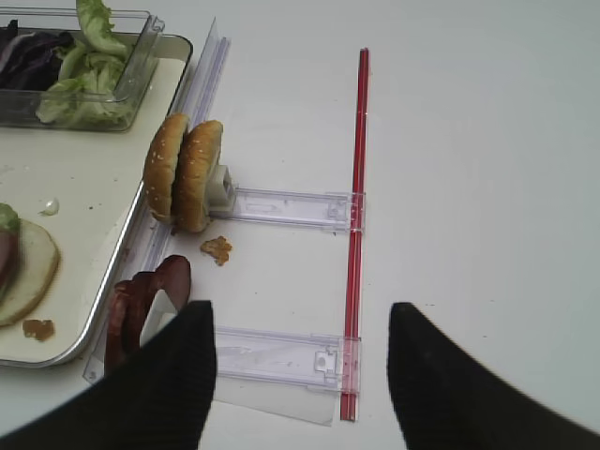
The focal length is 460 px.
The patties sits 205 mm from the gripper's fingertips.
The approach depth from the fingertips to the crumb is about 241 mm.
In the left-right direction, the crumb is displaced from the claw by 68 mm left.
